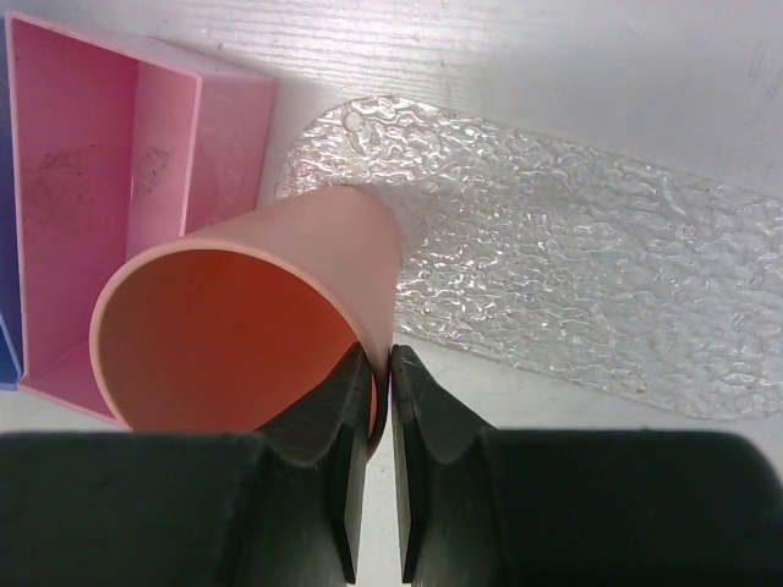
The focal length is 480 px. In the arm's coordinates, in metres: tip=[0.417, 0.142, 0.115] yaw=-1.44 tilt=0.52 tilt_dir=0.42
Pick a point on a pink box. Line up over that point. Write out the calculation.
Pink box: at (140, 131)
Where the gripper would land: (417, 253)
Gap right in the image: about -0.143 m
Gap up in the image: about 0.059 m
Image right, in the arm's axes = (cos(yaw), sin(yaw)) = (cos(-1.44), sin(-1.44)) = (0.130, -0.991)
Image up, in the arm's axes = (-sin(yaw), cos(yaw)) = (0.991, 0.130)
Move = gap right * image right + gap up * image up = -0.143 * (0.130, -0.991) + 0.059 * (0.991, 0.130) = (0.040, 0.149) m
Goal = tip + move = (0.417, 0.142) + (0.040, 0.149) = (0.457, 0.291) m
Length of the move = sqrt(0.040^2 + 0.149^2) = 0.154 m
Lined up before moving (within 0.02 m)? 0.154 >= 0.02, so no
